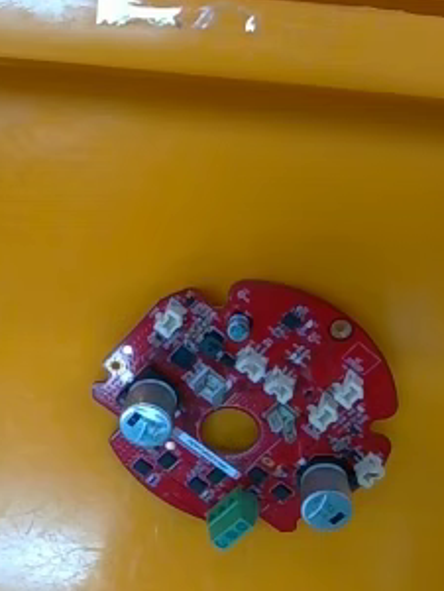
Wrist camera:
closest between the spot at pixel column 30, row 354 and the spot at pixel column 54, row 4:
the spot at pixel column 54, row 4
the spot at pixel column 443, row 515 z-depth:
27 cm
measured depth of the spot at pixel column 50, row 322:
24 cm
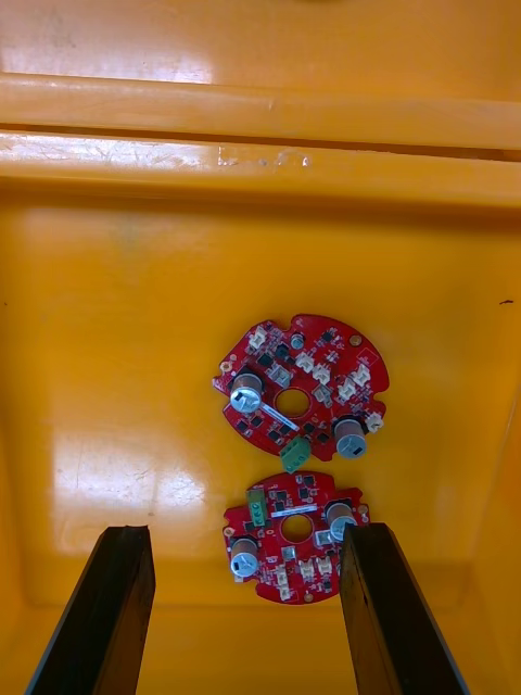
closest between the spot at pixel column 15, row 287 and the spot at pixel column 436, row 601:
the spot at pixel column 15, row 287
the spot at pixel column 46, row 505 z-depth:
26 cm
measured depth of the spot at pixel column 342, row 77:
20 cm
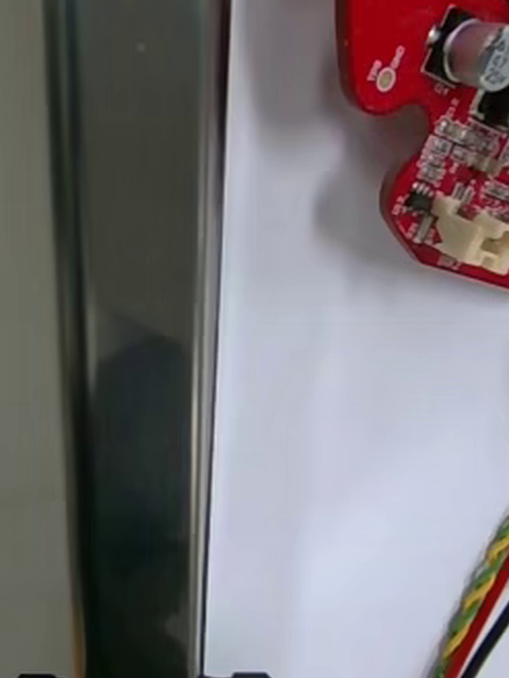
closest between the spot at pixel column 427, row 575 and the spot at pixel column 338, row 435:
the spot at pixel column 338, row 435
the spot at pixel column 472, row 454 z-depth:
16 cm
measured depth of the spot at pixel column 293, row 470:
14 cm
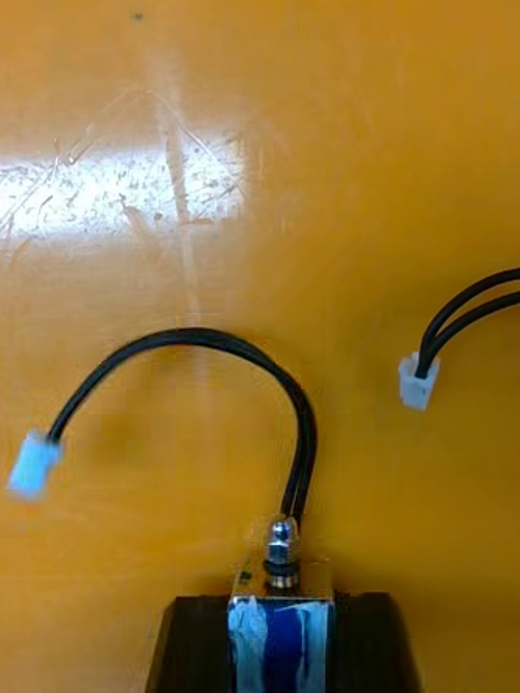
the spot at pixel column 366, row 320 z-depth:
10 cm
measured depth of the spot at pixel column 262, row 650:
9 cm
